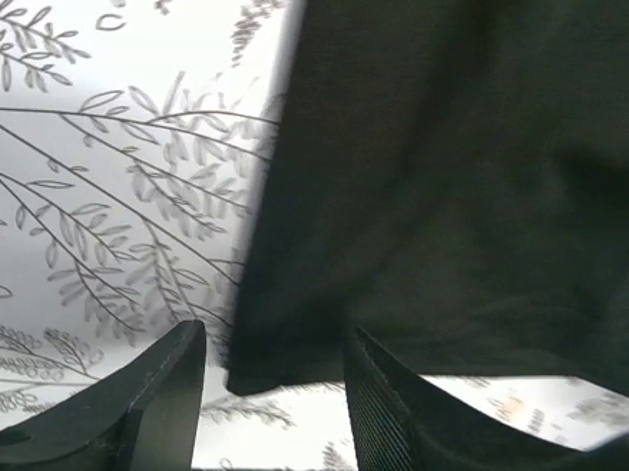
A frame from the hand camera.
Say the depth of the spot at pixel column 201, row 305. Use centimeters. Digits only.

14.9

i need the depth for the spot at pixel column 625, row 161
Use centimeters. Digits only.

16.7

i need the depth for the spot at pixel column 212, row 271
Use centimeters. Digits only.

14.5

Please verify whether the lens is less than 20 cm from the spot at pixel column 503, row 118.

Yes.

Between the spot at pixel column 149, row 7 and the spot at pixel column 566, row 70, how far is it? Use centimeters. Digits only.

10.2

